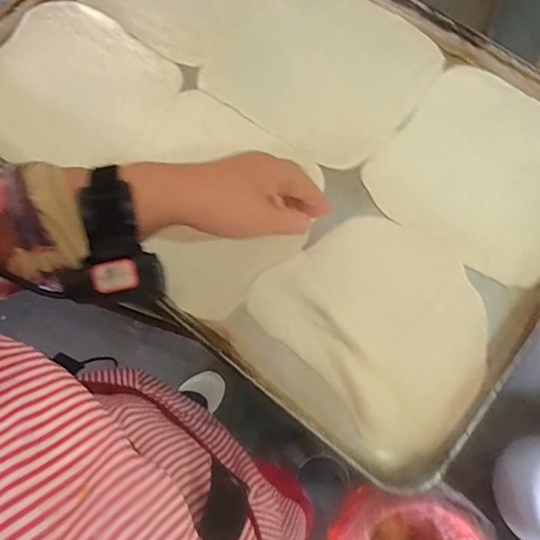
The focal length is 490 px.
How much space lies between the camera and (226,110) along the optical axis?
49.4cm

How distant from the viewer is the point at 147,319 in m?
0.443

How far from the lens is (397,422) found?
0.424 metres

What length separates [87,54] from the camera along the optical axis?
49.7cm

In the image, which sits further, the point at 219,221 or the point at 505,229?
the point at 505,229

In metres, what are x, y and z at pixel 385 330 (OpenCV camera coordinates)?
(0.100, 0.053, 0.443)

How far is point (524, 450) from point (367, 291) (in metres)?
0.918

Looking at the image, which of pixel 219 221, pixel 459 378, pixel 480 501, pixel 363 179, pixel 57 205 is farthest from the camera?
pixel 480 501

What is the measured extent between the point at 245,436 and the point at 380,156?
0.995m

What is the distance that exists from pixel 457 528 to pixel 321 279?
781 millimetres

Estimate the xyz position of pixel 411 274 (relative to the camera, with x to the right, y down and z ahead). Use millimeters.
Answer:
(127, 4, 458)

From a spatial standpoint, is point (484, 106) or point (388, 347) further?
point (484, 106)

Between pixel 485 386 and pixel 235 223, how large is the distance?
24.7 centimetres

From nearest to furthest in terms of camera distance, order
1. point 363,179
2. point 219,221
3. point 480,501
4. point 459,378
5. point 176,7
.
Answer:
point 219,221 → point 459,378 → point 363,179 → point 176,7 → point 480,501

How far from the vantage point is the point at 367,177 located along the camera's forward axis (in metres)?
0.482

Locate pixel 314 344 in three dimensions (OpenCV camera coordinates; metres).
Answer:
(0.038, 0.065, 0.438)

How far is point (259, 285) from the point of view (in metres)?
0.445

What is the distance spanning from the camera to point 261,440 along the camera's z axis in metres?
1.279

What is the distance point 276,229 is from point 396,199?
160 mm

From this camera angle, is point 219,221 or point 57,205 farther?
point 219,221

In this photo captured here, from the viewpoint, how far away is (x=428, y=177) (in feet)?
1.601

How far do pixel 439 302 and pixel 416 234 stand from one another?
0.066 meters

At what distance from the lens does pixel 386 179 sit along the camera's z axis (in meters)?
0.484
